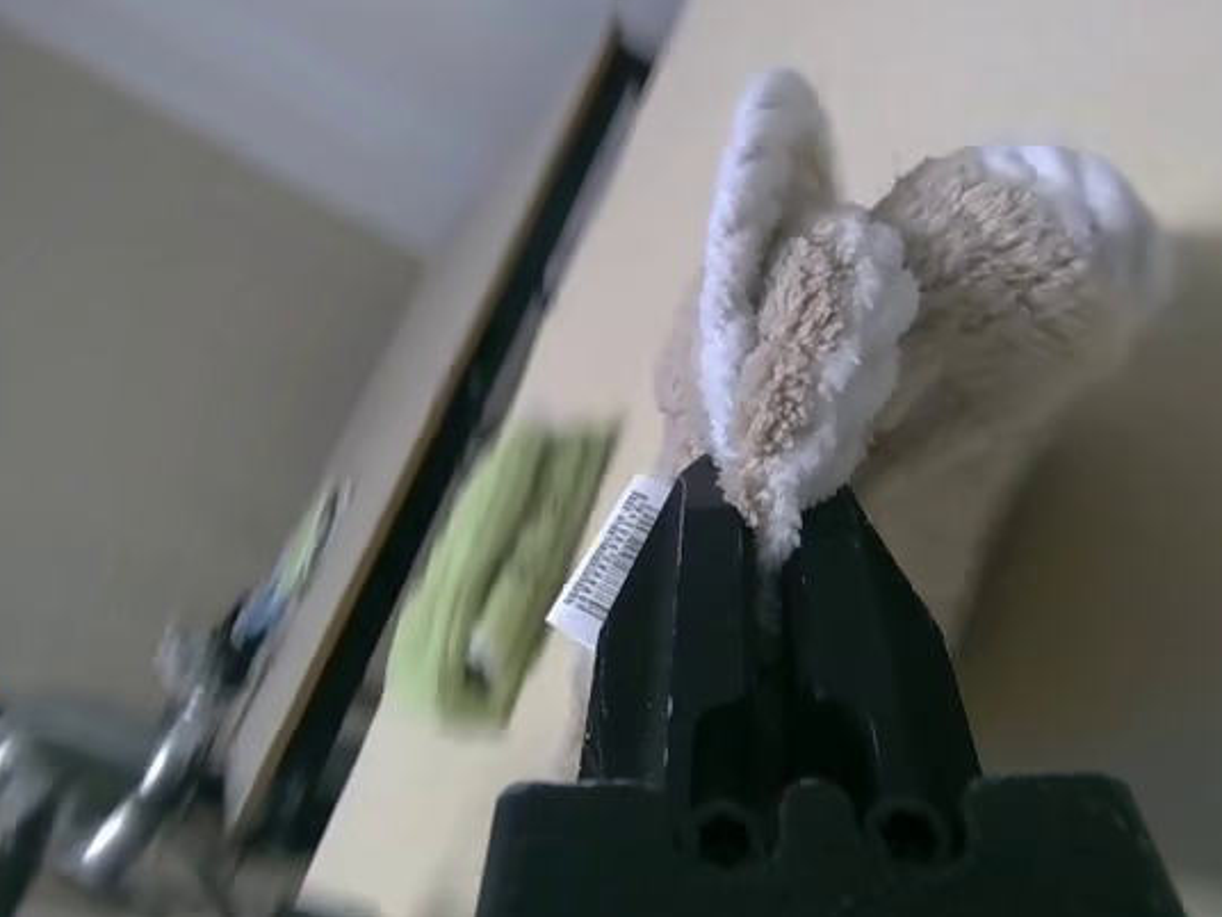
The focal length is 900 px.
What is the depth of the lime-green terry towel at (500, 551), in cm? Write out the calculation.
Actual span ≈ 16.4 cm
Edges: (438, 714), (548, 426)
Apparent span = √((548 − 438)² + (714 − 426)²) = 308 px
Depth = focal length × actual span / apparent span = 900 × 16.4 / 308 = 47.9 cm
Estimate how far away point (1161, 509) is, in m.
0.18
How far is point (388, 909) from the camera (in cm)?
44.9
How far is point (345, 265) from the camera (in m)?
2.13
